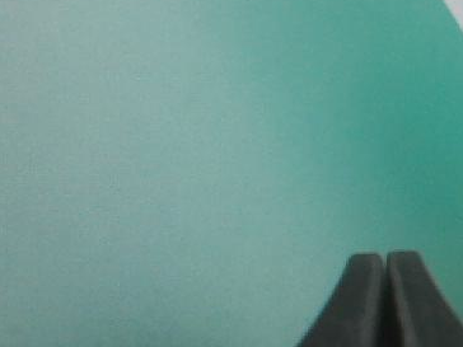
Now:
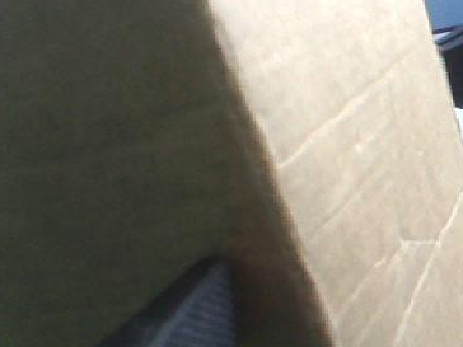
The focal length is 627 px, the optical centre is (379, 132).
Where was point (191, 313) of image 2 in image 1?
on the gripper
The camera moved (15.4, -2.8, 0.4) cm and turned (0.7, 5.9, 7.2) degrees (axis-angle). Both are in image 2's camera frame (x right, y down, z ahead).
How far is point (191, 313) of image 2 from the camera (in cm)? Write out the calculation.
Same point in image 1: it moves with the camera, so can't triangulate
Depth ≈ 9.7 cm
